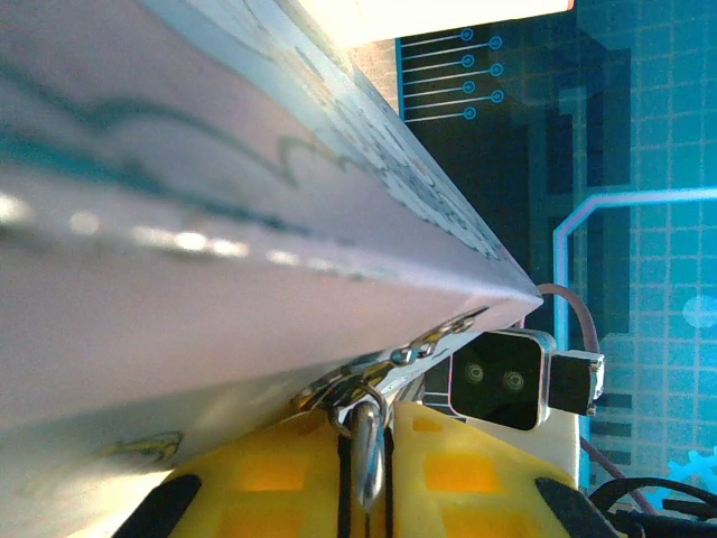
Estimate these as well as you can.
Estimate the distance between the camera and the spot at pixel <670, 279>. about 57.2 cm
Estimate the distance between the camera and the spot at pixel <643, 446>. about 60.6 cm
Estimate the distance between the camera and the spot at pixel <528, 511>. about 5.6 cm
